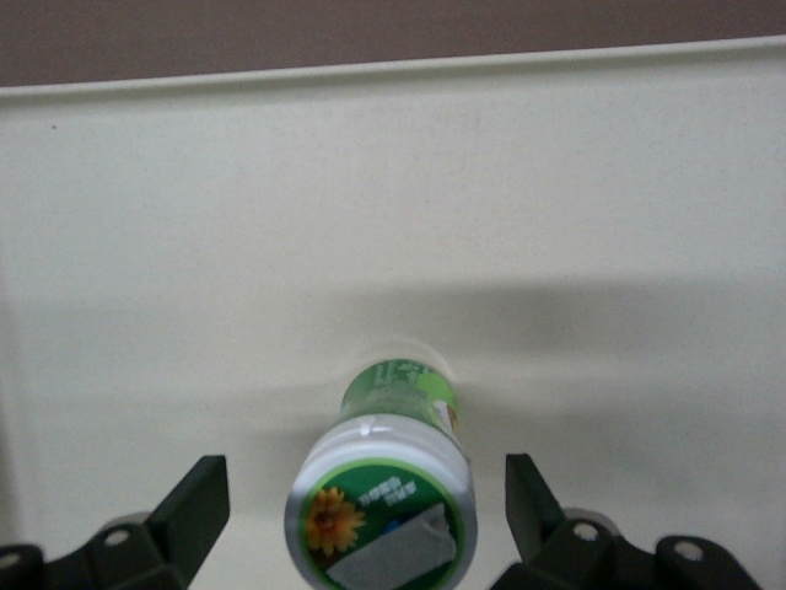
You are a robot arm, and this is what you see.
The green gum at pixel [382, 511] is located 2.8 centimeters from the end effector's fingertips.
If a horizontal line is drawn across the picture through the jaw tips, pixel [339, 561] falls below it.
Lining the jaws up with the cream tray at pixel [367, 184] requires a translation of 0.3 centimeters to the left and 9.3 centimeters up.
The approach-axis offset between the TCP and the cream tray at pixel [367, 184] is 5.6 centimeters.
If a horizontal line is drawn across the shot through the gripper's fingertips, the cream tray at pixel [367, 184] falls above it.
